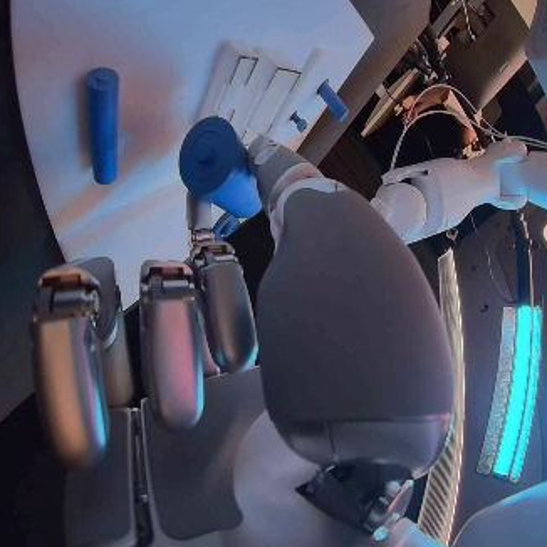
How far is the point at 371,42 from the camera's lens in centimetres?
25.6

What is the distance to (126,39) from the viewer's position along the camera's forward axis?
0.197ft

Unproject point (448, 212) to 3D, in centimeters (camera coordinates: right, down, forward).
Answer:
(31.5, -7.6, 32.9)

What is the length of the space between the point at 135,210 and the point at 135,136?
6.5 centimetres

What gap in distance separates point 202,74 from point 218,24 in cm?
2.8

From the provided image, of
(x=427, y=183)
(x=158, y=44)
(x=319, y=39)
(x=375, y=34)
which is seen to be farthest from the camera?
(x=427, y=183)

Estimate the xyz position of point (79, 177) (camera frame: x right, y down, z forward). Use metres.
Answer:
(-0.108, -0.040, 0.091)

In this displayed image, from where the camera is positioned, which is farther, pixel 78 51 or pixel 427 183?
pixel 427 183

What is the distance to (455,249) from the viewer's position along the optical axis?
113.15 inches

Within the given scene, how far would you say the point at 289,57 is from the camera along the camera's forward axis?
15.6 centimetres

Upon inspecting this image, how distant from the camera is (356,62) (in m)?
0.269

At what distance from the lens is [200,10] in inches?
2.94

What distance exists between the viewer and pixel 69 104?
0.060m

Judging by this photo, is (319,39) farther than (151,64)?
Yes

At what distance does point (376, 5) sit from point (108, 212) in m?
0.343

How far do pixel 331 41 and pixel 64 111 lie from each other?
23.7 cm

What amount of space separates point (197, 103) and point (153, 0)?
0.070m

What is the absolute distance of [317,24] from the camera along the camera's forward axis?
0.470 ft

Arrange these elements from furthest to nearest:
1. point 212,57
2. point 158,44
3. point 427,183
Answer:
point 427,183
point 212,57
point 158,44

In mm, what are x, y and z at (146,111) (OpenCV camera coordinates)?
(-71, -72, 100)

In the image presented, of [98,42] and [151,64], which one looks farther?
[151,64]

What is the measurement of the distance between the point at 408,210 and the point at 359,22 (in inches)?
9.21

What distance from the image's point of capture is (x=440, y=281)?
2878mm
